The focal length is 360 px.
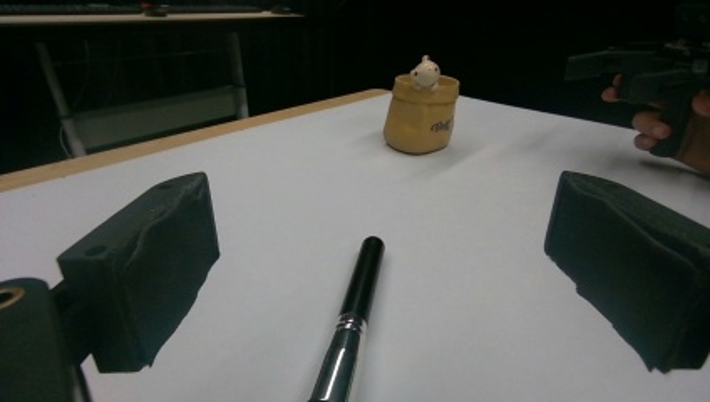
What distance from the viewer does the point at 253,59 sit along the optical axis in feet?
6.316

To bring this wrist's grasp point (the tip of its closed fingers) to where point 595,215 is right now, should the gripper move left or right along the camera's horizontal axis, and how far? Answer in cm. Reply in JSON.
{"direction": "right", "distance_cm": 3.7}

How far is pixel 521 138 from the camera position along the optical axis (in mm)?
498

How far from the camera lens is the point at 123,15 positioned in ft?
3.809

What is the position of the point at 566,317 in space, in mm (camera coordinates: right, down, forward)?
(126, 69, 216)

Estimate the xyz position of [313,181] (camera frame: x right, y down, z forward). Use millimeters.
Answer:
(-41, -19, 364)

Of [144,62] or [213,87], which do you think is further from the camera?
[213,87]

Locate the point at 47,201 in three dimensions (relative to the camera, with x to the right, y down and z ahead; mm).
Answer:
(-266, 1, 311)

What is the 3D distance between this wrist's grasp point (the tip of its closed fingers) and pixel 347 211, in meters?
0.203

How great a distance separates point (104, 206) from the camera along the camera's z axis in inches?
12.10

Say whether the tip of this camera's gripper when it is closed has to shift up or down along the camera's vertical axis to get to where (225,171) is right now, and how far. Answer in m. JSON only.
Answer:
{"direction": "up", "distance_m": 0.033}

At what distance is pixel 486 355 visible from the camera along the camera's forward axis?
19.0 centimetres

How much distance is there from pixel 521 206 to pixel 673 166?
247 millimetres

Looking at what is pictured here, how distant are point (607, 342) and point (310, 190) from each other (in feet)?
0.822

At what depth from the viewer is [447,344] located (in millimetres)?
196

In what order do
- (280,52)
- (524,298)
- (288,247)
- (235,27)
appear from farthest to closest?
(280,52), (235,27), (288,247), (524,298)

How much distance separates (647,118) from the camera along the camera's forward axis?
1.296ft

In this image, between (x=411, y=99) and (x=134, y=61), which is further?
(x=134, y=61)

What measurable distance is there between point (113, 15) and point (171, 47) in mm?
517

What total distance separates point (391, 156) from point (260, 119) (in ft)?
0.919

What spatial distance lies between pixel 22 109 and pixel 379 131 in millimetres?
1625

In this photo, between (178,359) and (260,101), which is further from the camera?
(260,101)

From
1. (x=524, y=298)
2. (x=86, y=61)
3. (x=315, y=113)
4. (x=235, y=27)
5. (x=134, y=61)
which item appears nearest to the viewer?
(x=524, y=298)

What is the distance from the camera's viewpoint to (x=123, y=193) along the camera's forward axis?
1.083 ft

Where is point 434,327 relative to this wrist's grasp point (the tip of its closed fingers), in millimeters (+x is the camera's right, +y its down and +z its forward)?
(35, 70, 94)

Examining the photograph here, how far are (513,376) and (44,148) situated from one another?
1912 mm

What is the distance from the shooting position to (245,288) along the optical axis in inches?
8.97
